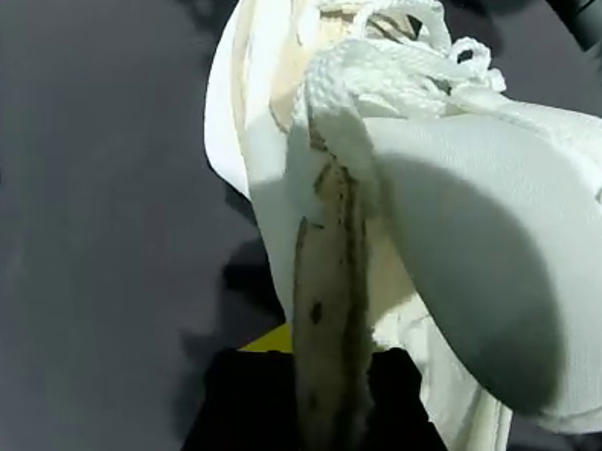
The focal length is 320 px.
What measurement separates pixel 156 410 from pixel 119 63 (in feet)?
0.953

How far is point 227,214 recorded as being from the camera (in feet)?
0.708

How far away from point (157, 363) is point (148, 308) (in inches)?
1.74

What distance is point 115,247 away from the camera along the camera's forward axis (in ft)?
0.713

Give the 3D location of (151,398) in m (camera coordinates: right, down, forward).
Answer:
(-0.123, 0.141, 0.215)

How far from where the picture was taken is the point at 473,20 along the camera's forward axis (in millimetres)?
211

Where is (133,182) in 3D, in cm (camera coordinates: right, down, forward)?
(-12.7, -3.0, 21.8)

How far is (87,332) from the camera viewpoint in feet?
0.712

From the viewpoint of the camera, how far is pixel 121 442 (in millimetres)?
214

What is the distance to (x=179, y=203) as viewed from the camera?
217 mm

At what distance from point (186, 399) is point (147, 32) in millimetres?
303

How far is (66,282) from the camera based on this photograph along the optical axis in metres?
0.218

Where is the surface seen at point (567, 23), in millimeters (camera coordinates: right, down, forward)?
(567, -428, 406)

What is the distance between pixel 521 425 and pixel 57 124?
0.510 m

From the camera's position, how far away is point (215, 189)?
216 mm

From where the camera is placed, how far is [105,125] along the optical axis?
0.719ft

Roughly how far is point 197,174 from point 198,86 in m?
0.068
